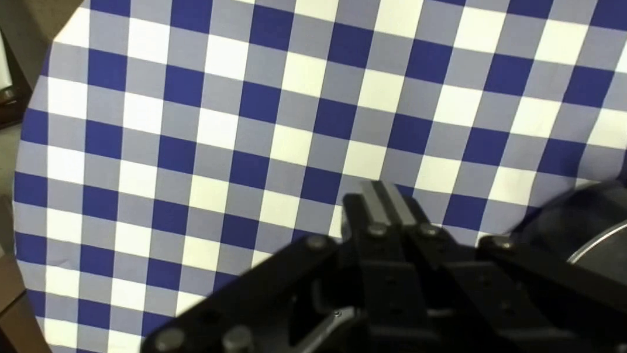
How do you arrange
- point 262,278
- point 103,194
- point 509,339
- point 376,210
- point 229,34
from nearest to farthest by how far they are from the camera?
point 509,339, point 262,278, point 376,210, point 229,34, point 103,194

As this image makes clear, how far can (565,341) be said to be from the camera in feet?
0.265

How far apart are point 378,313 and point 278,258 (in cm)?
3.4

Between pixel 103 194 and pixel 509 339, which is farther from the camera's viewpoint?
pixel 103 194

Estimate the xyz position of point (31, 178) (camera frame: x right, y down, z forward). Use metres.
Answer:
(-0.348, 0.003, 0.519)

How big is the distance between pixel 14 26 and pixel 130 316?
1267 mm

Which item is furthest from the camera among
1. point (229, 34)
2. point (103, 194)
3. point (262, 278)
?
point (103, 194)

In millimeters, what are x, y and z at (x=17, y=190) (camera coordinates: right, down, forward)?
(-370, 18, 523)

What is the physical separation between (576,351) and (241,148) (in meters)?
0.450

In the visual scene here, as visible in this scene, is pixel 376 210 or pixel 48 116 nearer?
pixel 376 210

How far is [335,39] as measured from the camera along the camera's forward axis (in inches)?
18.43

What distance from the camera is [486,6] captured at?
1.493ft

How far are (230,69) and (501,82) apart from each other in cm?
30.0

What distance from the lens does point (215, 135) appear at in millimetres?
500

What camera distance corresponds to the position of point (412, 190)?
0.516 m

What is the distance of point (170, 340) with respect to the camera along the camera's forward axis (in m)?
0.083

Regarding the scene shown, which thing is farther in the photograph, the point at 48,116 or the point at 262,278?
the point at 48,116

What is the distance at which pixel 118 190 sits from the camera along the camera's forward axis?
52.1cm

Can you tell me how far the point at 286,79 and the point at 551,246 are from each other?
0.328 metres

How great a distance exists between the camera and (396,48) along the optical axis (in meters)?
0.469

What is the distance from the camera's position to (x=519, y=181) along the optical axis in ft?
1.675

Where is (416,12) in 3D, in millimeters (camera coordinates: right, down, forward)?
(110, -176, 458)

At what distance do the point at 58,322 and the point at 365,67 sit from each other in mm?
528
